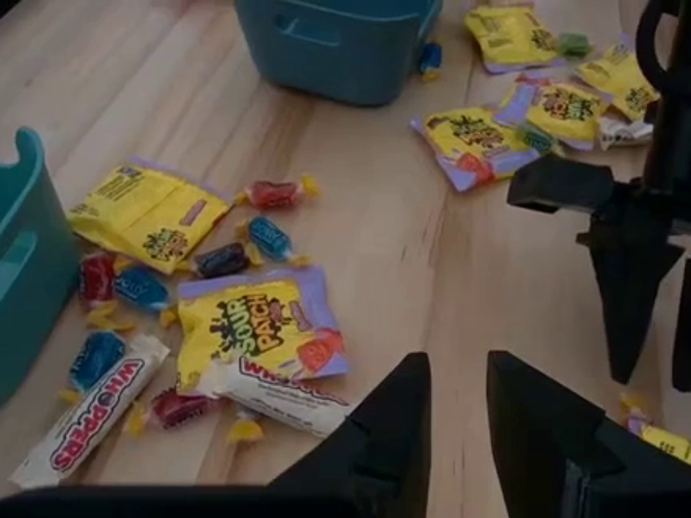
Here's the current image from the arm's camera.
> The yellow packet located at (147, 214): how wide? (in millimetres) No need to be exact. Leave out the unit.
73
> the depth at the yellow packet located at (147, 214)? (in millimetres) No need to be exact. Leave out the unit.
307
